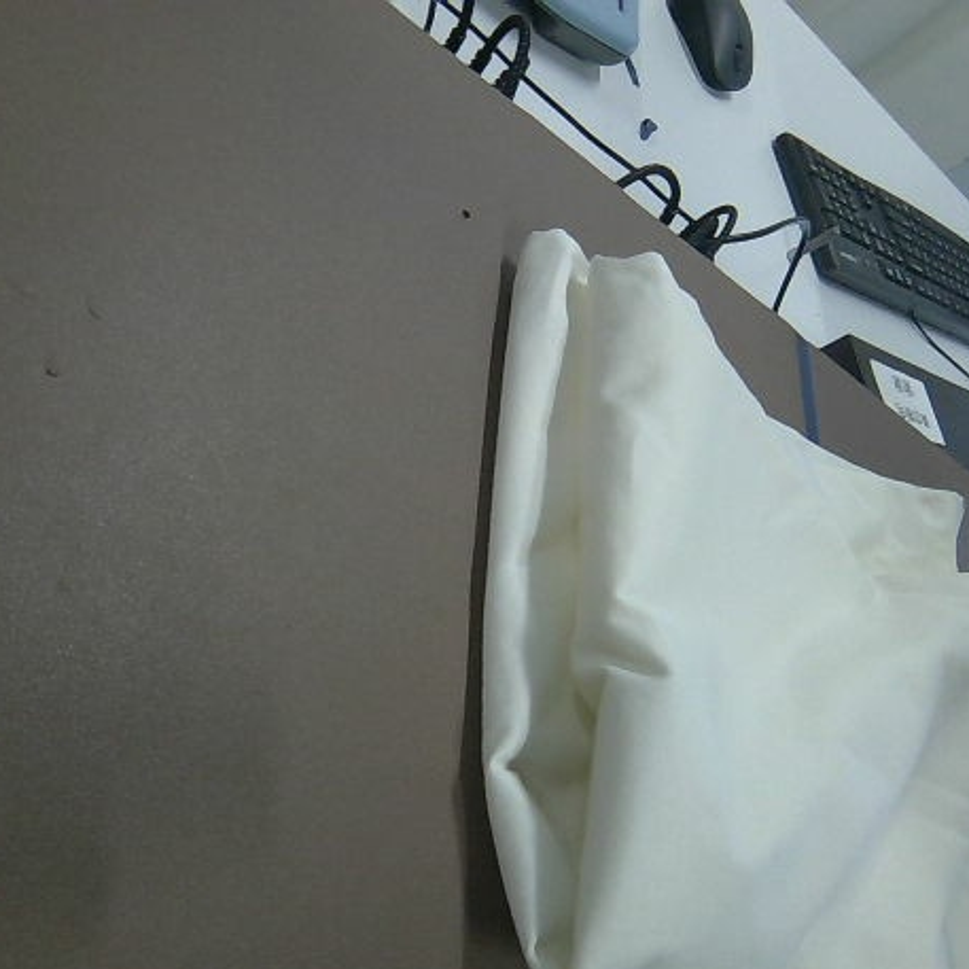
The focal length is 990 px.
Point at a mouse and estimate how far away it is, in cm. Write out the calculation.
Pixel: (732, 64)
Edges: (685, 45), (751, 45)
Apparent span = 751 − 685 = 66 px
True span ≈ 5.8 cm
Distance = focal length × true span / apparent span = 990 × 5.8 / 66 = 87.0 cm
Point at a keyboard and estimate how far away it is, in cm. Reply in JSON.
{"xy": [887, 253], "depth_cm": 91.2}
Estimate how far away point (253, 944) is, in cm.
20.5
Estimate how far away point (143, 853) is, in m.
0.20
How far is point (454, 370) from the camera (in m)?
0.32
